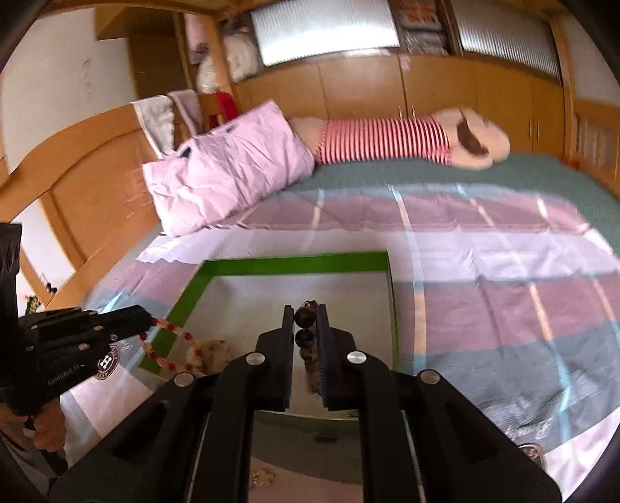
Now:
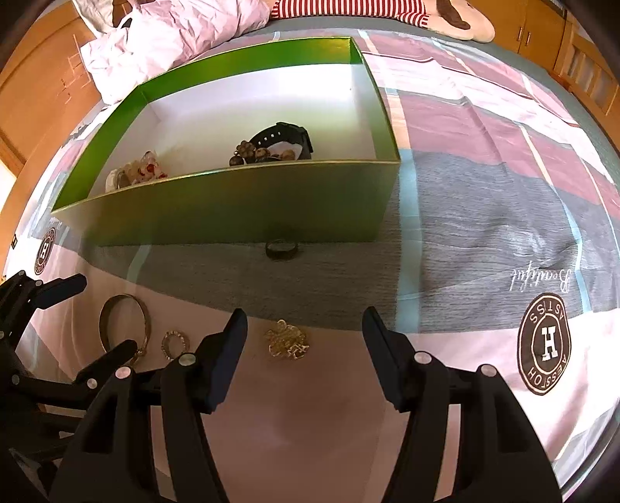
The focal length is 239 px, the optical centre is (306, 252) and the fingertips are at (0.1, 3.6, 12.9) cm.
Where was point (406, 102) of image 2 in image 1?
[429, 298]
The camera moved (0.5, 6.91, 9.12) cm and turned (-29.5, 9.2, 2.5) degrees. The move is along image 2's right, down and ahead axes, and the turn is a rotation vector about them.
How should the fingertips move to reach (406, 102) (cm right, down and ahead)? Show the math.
Match in image 1: (429, 298)
Lens distortion: too large to triangulate
Estimated depth: about 21.3 cm
Right of the camera: about 11.3 cm
Down from the camera: about -16.9 cm
From the fingertips = (right, down, depth) - fingertips = (11.3, -16.9, 21.3) - (0.1, 3.6, 12.9) = (11.2, -20.5, 8.4) cm
Is that point where the fingertips would close? no
